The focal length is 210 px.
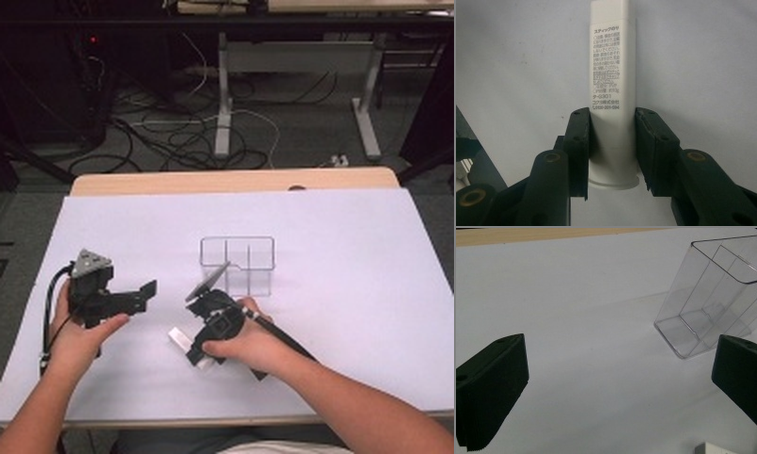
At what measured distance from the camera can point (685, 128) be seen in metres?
0.105

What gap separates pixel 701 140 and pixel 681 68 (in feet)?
0.121

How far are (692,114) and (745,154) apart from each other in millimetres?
29

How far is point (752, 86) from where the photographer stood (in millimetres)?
95

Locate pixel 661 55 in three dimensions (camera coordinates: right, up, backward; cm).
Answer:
(2.8, 3.0, -10.8)

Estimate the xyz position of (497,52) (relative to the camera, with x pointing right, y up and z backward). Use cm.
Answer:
(-8.4, 4.6, -15.1)

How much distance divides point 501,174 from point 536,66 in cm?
8.8

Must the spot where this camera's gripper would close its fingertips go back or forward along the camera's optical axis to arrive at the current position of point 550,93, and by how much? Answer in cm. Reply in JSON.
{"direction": "forward", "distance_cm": 2.1}

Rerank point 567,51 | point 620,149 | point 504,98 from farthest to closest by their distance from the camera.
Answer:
point 504,98 > point 567,51 > point 620,149

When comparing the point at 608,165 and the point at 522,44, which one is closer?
the point at 608,165

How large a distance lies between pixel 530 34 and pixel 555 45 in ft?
0.077

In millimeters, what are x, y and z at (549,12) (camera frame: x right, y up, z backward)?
(-38, 66, -132)

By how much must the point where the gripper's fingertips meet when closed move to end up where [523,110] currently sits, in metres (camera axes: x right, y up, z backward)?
(-0.062, 0.008, -0.030)

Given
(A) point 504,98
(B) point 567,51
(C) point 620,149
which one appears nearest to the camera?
(C) point 620,149

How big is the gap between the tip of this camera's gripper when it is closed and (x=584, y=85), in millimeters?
31

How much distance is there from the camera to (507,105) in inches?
5.85

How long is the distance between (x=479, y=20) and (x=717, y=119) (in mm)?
181

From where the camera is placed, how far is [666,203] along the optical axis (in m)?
0.108

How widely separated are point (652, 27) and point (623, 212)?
4.09 inches

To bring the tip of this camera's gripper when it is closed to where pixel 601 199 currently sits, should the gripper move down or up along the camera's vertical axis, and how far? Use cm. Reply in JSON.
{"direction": "down", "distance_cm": 4.6}

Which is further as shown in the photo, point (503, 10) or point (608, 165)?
point (503, 10)

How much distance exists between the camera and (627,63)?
91 mm

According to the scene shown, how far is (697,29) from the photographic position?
0.102 metres

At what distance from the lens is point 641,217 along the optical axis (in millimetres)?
115

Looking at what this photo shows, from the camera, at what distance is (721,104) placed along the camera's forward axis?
0.325 ft

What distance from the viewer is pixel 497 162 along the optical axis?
0.506 feet

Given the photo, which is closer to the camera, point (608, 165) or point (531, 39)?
point (608, 165)
